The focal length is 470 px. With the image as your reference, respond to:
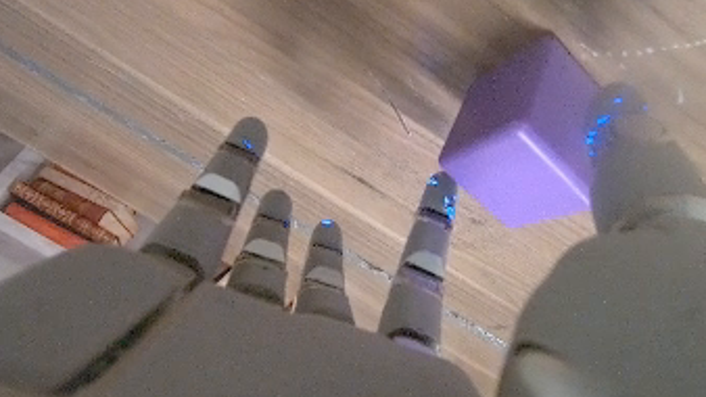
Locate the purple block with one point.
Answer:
[527,134]

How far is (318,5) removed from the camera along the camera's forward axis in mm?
193

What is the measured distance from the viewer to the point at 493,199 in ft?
0.52

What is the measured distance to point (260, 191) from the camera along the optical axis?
376 millimetres

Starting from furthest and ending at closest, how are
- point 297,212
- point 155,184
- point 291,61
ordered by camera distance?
point 155,184 → point 297,212 → point 291,61

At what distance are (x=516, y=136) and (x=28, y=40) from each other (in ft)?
1.20

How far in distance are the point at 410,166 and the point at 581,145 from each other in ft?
0.39

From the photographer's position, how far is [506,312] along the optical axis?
341 millimetres

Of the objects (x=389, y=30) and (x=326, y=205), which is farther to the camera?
(x=326, y=205)

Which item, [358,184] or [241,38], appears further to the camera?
[358,184]

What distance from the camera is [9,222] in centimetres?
59.9

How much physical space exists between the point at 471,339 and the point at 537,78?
1.072 ft

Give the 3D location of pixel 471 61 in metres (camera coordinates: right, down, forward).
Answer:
(0.046, -0.049, 0.176)

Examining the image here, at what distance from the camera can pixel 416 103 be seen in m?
0.21

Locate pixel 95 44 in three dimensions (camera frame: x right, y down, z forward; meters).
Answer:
(-0.160, -0.089, 0.312)

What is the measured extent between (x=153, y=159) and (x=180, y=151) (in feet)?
0.20

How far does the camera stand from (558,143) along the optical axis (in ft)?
0.44

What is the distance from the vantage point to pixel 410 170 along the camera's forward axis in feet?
0.84
